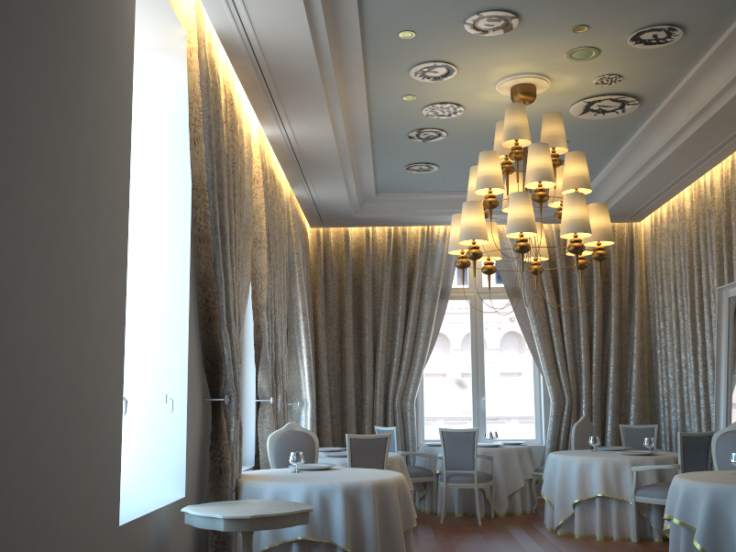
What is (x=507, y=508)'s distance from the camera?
33.0 feet

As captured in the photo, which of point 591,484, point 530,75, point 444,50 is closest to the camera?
point 444,50

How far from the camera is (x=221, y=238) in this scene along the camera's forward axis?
6198 mm

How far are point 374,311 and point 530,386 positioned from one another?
7567 mm

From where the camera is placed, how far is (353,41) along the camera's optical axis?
6538 mm

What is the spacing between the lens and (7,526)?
3036mm

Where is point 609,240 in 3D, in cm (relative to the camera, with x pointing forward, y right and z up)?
(705, 208, 30)

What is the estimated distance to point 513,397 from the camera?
18.7 metres

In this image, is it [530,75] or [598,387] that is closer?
[530,75]

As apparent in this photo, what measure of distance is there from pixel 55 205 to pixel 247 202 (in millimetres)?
4081

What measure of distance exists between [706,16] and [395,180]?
5038 mm

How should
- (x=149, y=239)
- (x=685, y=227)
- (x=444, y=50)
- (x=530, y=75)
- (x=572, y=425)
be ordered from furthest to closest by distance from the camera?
1. (x=572, y=425)
2. (x=685, y=227)
3. (x=530, y=75)
4. (x=444, y=50)
5. (x=149, y=239)

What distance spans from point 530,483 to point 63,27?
28.3 feet

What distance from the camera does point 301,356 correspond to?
10.8m

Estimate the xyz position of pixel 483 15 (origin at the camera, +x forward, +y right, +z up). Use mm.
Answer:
(6189, 870, 1965)

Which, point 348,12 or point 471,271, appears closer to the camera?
point 348,12

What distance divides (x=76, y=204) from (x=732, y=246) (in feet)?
24.6

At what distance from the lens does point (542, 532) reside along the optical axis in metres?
8.82

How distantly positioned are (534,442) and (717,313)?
4.19m

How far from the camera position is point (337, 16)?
6.09 metres

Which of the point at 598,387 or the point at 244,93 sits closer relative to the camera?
the point at 244,93

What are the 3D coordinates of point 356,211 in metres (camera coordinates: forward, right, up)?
(11.61, -0.17, 0.92)

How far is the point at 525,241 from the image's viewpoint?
673 centimetres
